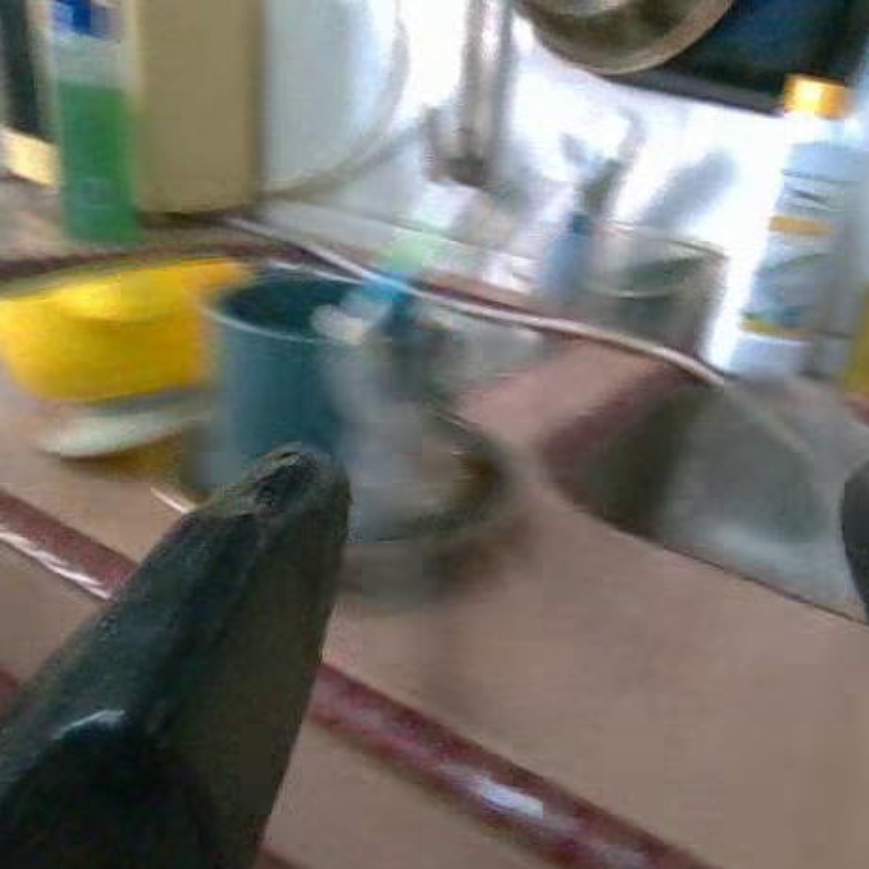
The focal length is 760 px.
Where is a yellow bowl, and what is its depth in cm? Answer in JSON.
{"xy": [93, 334], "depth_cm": 29.3}
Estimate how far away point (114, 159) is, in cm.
67.6
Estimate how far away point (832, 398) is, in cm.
60.1
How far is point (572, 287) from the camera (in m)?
0.706
